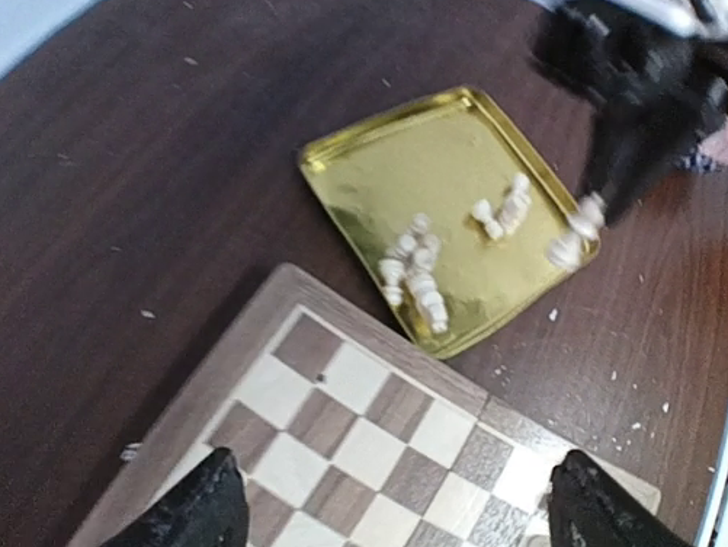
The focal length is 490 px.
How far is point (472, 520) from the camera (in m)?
0.232
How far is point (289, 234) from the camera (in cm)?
32.4
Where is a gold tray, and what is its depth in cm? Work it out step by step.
Position in the image: (446, 152)
Edge pixels: (389, 112), (520, 312)
Size in pixels = sqrt((520 - 389)^2 + (312 - 112)^2) = 239 px
Physical size ≈ 18.2 cm
Depth = focal length * physical size / size in pixels = 490 * 18.2 / 239 = 37.3 cm
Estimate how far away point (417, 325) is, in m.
0.308
